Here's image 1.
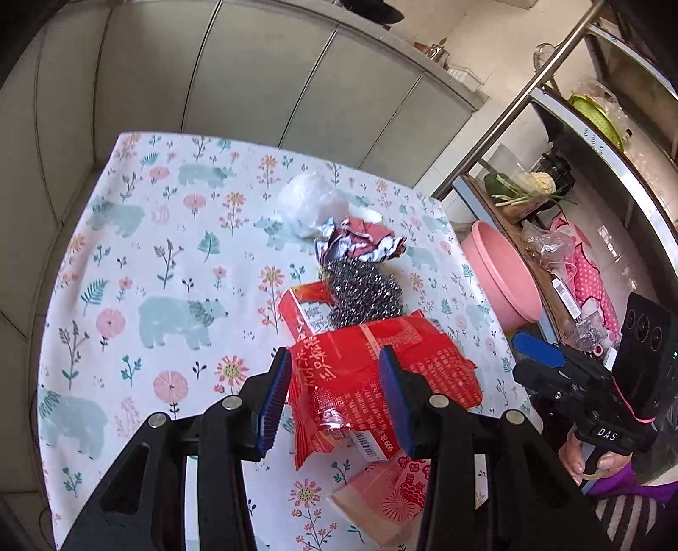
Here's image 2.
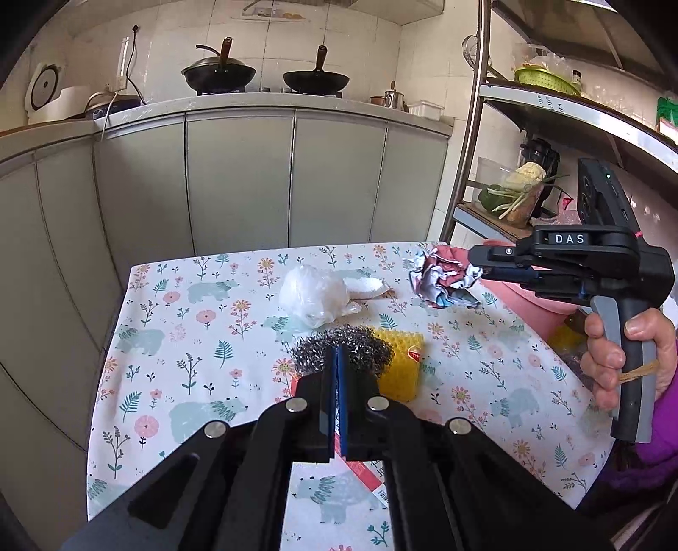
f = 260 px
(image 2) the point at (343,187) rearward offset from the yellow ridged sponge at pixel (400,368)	81.6 cm.
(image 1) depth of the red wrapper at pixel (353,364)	13.1 cm.
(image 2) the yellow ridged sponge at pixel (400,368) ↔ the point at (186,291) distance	25.3 cm.
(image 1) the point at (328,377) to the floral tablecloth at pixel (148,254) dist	16.1 cm.
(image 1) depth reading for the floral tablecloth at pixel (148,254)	16.1 cm.
